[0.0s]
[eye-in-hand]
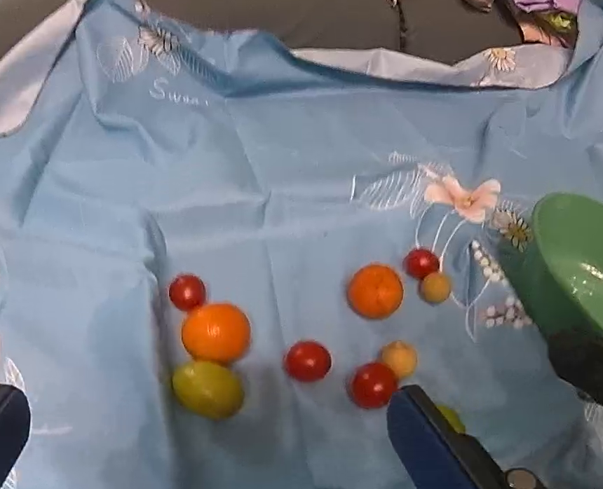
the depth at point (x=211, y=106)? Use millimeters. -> 558
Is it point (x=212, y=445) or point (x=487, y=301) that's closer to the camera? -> point (x=212, y=445)
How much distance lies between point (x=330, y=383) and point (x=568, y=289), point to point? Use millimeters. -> 183
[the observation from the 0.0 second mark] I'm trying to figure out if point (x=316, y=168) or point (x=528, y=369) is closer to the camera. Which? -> point (x=528, y=369)
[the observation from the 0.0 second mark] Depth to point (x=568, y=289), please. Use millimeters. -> 260
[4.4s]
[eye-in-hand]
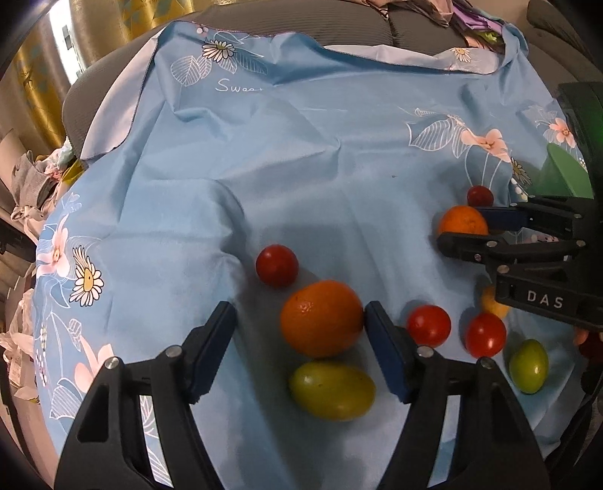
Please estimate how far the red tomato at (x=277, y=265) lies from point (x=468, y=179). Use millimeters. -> 209
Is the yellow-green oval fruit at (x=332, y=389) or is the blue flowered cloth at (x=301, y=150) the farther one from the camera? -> blue flowered cloth
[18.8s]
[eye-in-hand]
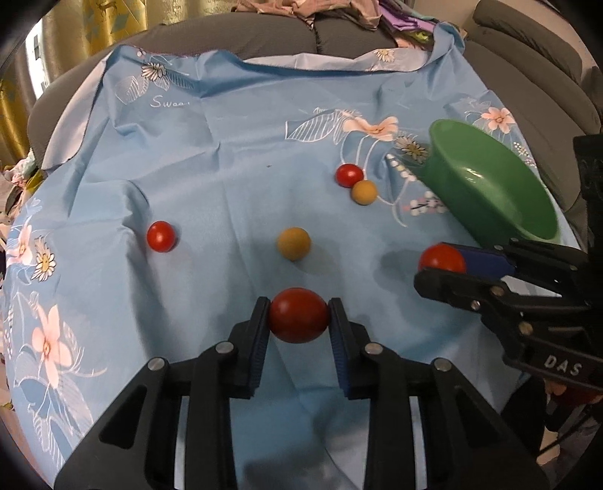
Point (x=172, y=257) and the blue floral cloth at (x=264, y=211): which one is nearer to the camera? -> point (x=172, y=257)
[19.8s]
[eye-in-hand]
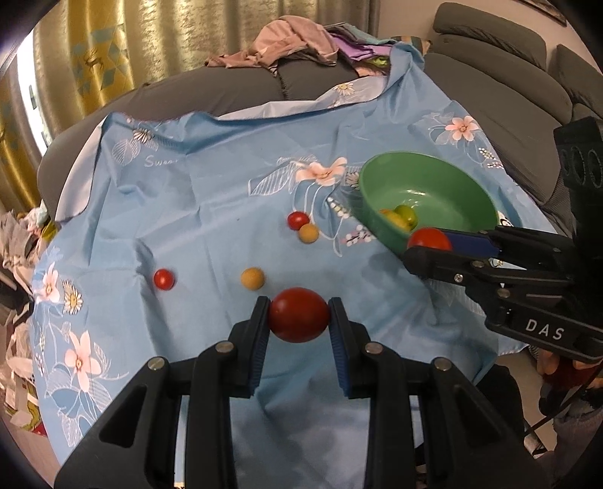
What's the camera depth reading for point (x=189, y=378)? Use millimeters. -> 61
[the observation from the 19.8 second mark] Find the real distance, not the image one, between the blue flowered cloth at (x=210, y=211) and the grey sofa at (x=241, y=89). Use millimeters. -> 404
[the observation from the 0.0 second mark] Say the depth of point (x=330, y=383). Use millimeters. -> 283
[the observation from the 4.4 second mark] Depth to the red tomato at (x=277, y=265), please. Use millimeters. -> 140
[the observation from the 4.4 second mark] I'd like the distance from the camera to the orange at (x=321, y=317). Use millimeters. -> 104
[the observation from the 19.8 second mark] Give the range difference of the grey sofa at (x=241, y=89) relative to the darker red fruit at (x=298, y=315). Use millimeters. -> 392
